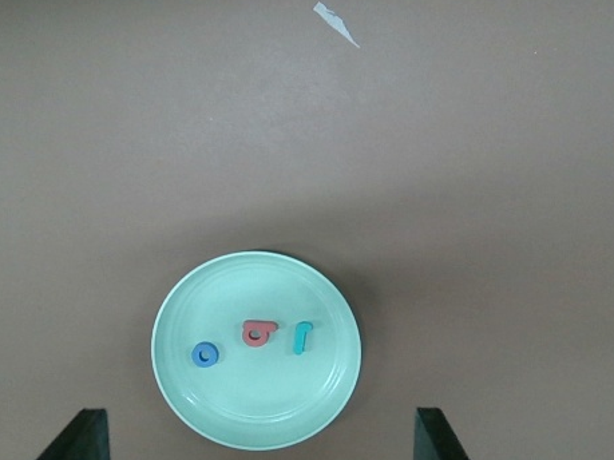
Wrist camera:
What would you say the width of the green plate is?
20 centimetres
I'd like the distance from the camera to the green plate.
52 centimetres
